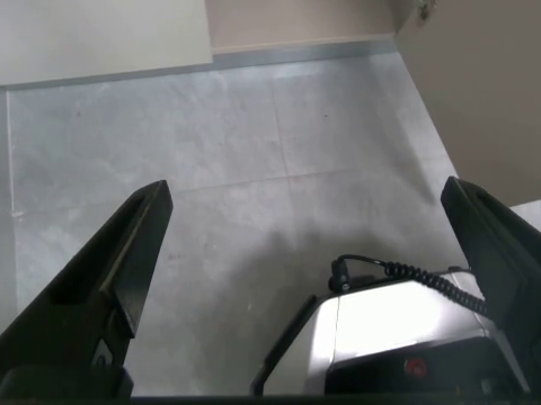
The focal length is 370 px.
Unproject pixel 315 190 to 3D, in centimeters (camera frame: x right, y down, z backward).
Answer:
(9.4, -2.5, -77.6)

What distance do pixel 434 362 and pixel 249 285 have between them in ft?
1.166

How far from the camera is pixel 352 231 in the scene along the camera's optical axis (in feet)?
2.506

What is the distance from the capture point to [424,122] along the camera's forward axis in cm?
83.1

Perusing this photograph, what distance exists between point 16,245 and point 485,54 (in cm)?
86.9

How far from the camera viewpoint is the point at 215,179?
764 mm

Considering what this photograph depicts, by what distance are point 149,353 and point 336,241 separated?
0.418 m

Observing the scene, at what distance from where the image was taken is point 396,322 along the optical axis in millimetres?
504

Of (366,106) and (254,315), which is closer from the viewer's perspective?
(254,315)

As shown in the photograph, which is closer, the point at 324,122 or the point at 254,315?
the point at 254,315

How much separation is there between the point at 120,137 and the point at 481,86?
2.202ft

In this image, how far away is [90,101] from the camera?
0.774 metres

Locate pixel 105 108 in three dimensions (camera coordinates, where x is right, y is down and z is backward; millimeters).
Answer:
(-343, -196, -775)

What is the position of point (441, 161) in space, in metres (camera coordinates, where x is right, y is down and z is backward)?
(0.383, -0.093, -0.813)

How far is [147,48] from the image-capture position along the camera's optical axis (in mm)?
632

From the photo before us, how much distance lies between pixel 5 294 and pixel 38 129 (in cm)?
32.5

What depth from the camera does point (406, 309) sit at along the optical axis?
1.657 feet

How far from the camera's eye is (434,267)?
2.504 ft

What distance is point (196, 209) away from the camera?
74.7cm

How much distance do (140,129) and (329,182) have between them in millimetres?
410
